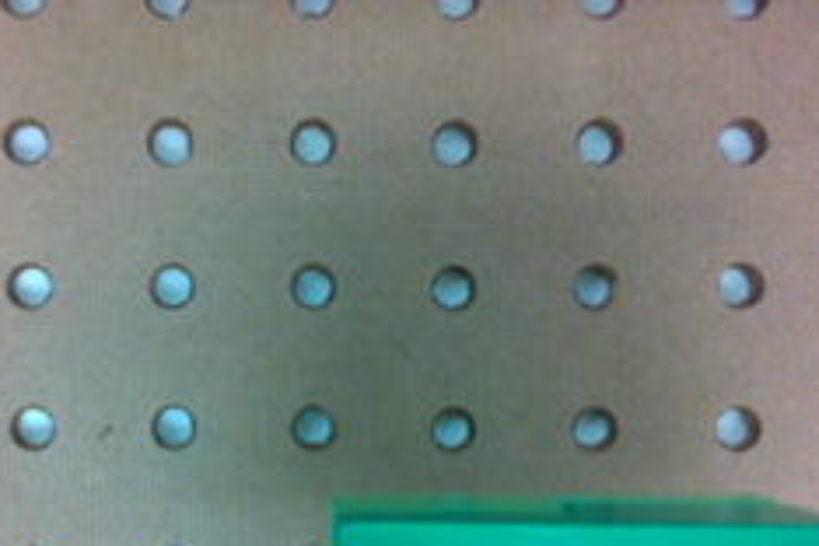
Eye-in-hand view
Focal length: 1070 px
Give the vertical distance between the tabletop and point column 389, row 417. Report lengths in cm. about 0.0cm
